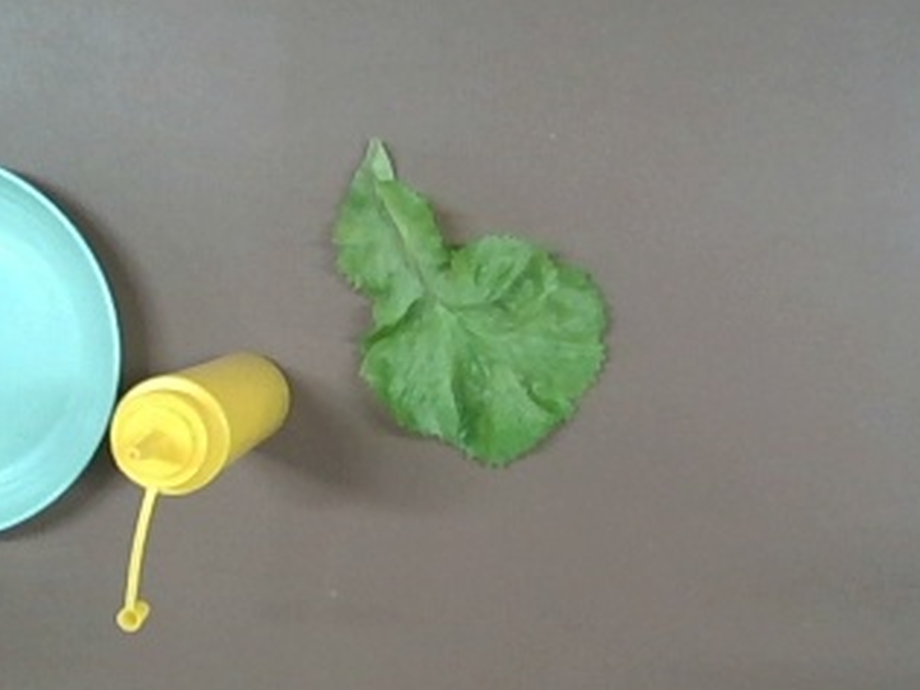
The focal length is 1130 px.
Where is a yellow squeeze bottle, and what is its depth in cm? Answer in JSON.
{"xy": [181, 426], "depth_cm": 43.5}
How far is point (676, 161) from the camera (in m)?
0.563
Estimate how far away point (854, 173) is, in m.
0.562
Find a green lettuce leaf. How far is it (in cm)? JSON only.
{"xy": [484, 345], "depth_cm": 56.7}
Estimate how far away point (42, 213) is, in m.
0.557
